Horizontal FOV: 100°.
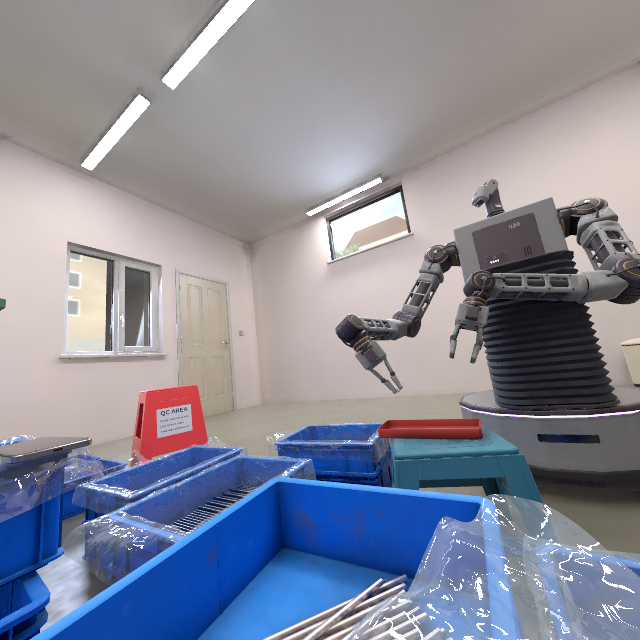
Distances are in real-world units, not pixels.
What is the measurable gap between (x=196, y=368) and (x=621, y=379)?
179.73 inches

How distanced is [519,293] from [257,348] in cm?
430.8

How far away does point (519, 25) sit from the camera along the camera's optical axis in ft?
6.895

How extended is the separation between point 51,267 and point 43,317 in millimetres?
501

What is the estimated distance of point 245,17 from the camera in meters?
1.857

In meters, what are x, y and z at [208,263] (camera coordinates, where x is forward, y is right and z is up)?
(4.192, -1.742, 0.883)

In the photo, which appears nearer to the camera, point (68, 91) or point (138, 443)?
point (138, 443)

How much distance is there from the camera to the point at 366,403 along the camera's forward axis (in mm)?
3122

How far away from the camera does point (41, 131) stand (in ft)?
8.083

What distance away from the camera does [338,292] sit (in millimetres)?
3970

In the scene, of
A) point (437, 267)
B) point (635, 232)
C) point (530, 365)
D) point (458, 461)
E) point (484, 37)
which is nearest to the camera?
point (458, 461)

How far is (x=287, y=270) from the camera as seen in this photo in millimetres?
4523

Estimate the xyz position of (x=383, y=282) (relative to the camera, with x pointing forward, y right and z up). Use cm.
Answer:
(362.0, 85.7, 50.6)

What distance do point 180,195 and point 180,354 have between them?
82.02 inches

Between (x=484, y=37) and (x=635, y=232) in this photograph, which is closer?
(x=484, y=37)

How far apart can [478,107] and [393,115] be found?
0.893m

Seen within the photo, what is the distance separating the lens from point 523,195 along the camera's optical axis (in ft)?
9.456

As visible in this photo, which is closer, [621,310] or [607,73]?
[621,310]

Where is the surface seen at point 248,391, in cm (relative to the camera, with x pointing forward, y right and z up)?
(436.9, -116.4, -116.4)

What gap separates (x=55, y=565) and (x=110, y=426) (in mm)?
2433

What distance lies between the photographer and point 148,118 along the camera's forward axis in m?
2.466

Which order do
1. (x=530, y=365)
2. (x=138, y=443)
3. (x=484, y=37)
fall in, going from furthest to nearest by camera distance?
1. (x=484, y=37)
2. (x=138, y=443)
3. (x=530, y=365)

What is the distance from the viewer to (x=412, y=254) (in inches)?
135.77
